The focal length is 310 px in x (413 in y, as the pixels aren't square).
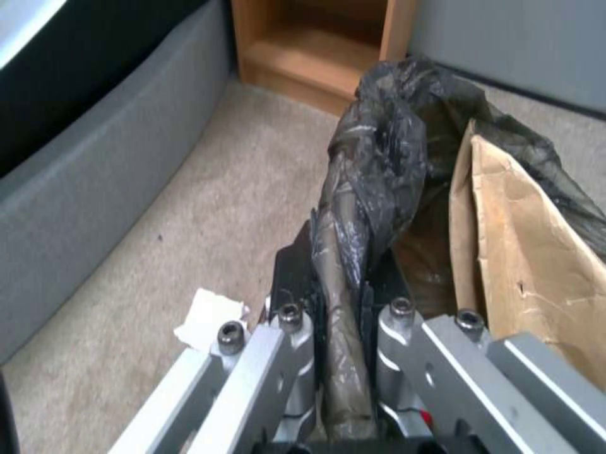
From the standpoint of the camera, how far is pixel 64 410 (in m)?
0.476

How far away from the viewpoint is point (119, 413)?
473 millimetres

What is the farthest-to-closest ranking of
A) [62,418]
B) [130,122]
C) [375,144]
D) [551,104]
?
[551,104] > [130,122] > [62,418] > [375,144]

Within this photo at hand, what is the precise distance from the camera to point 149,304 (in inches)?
22.00

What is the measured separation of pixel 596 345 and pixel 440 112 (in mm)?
107

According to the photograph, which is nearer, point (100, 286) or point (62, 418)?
point (62, 418)

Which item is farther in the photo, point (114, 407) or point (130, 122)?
point (130, 122)

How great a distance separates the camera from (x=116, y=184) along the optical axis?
0.576m

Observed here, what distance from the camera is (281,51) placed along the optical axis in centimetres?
84.0

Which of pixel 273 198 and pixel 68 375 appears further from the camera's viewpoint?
pixel 273 198

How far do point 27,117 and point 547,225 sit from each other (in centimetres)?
61.5

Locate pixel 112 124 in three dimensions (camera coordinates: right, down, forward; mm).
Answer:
(-328, -140, 534)

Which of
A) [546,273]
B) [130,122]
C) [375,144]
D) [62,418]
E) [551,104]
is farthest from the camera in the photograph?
[551,104]

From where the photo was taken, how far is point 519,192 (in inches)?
6.19

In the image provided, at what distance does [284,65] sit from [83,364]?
0.661 metres

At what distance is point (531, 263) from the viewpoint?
0.519 ft

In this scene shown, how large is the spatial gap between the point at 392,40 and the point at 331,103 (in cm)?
19.1

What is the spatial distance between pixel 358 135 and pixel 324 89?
2.289 feet

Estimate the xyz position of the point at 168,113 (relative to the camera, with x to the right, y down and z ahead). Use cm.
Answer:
(-27.7, -18.5, 64.5)

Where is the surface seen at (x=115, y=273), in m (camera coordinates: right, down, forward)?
(-0.358, 0.063, 0.591)

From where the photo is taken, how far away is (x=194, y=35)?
665mm

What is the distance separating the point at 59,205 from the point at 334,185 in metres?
0.548

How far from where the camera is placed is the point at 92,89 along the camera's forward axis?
1.722ft
